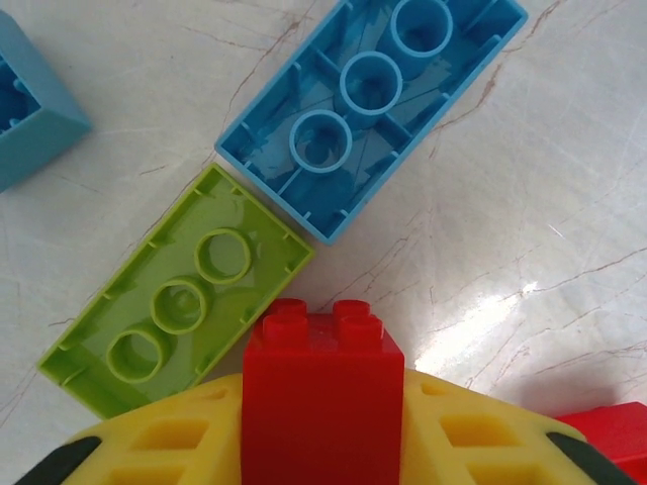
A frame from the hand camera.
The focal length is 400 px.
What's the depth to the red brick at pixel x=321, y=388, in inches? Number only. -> 3.0
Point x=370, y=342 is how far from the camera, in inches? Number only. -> 3.1
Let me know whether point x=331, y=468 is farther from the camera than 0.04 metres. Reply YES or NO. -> YES.
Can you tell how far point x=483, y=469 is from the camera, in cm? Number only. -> 5.7
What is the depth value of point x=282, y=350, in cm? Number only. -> 7.7
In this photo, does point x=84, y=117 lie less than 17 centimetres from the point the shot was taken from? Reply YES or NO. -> YES.
